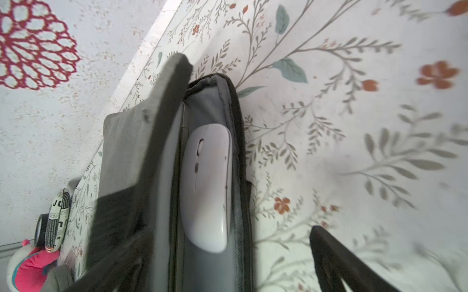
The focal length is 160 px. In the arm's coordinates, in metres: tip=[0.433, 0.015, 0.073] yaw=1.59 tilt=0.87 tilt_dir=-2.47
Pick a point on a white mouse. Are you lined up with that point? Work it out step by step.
White mouse: at (207, 160)
Spot straight below the gripper: (274, 217)
Offset right in the picture ~ -0.050 m
Offset up in the picture ~ 0.046 m
Picture right, in the arm's axes = (cos(yaw), sin(yaw)) = (cos(1.59), sin(1.59)) = (-0.019, 1.000)
Picture up, in the arm's axes = (-sin(yaw), cos(yaw)) = (-1.000, -0.019)
Move = offset right * picture right + offset up * picture up = -0.050 * (-0.019, 1.000) + 0.046 * (-1.000, -0.019) = (-0.045, -0.051) m
Goal = tip + move = (0.433, 0.015) + (-0.045, -0.051) = (0.388, -0.036) m
Distance to move = sqrt((-0.045)**2 + (-0.051)**2) = 0.068 m
Lined up (within 0.02 m)? 0.068 >= 0.02, so no
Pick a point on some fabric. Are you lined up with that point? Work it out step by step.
Fabric: at (348, 75)
Spot straight below the gripper: (274, 217)
Offset right in the picture ~ 0.065 m
Offset up in the picture ~ 0.105 m
Picture right, in the arm's axes = (cos(yaw), sin(yaw)) = (cos(1.59), sin(1.59)) = (-0.019, 1.000)
Picture up, in the arm's axes = (-sin(yaw), cos(yaw)) = (-1.000, -0.019)
Move = offset right * picture right + offset up * picture up = 0.065 * (-0.019, 1.000) + 0.105 * (-1.000, -0.019) = (-0.106, 0.063) m
Goal = tip + move = (0.433, 0.015) + (-0.106, 0.063) = (0.327, 0.078) m
Distance to move = sqrt((-0.106)**2 + 0.063**2) = 0.123 m
Lined up (within 0.02 m)? 0.123 >= 0.02, so no
